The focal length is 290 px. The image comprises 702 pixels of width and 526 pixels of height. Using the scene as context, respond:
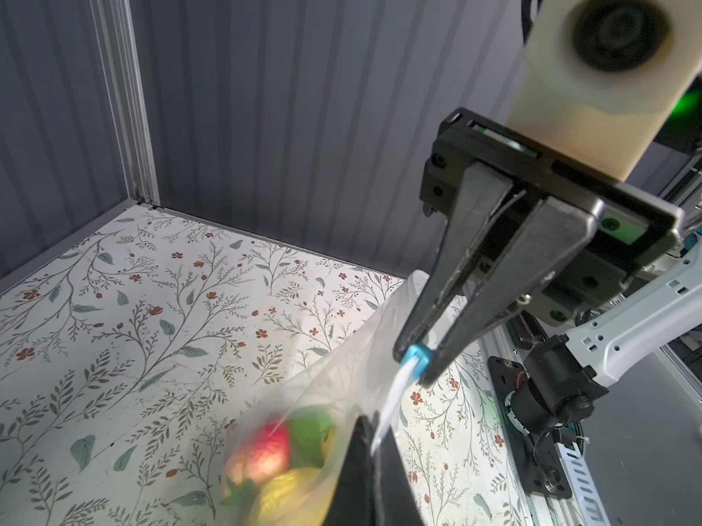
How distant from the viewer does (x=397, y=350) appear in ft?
0.355

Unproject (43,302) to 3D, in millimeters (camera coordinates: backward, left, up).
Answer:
(-415, 402, -48)

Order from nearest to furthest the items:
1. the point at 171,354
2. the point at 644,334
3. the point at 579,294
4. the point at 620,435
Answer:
the point at 579,294
the point at 644,334
the point at 171,354
the point at 620,435

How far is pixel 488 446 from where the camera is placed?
406 mm

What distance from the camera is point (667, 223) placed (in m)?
0.102

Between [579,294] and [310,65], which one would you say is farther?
[310,65]

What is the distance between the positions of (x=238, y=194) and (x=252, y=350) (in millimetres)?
345

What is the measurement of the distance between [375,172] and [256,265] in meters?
0.280

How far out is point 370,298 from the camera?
567mm

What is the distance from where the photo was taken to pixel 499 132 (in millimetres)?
127

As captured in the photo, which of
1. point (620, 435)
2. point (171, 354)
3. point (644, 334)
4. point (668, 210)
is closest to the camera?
point (668, 210)

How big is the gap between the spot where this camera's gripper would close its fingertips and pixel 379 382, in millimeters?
17

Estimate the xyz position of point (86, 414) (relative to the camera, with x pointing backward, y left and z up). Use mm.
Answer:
(-334, 280, -151)

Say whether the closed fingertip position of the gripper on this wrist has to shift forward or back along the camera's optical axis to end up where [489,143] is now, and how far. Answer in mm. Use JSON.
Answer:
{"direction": "forward", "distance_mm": 29}

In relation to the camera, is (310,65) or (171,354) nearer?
(171,354)

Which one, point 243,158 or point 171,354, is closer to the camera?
point 171,354

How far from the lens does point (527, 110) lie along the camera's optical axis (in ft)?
0.387

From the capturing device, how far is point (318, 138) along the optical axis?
21.90 inches

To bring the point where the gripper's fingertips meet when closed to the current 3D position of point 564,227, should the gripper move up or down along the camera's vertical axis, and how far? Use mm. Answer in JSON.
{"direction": "up", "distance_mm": 63}

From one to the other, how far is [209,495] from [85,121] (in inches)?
21.90

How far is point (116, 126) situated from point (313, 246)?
41.2cm

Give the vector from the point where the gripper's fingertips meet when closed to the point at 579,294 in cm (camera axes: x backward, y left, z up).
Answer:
(-3.7, -10.2, 3.7)

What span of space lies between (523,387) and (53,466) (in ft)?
1.821

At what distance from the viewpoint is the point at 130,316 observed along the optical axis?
42.8cm

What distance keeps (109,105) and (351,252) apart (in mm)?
504

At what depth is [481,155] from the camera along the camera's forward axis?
4.71 inches

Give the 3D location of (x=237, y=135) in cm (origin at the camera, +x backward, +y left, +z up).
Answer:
(-57.3, 21.3, 22.6)
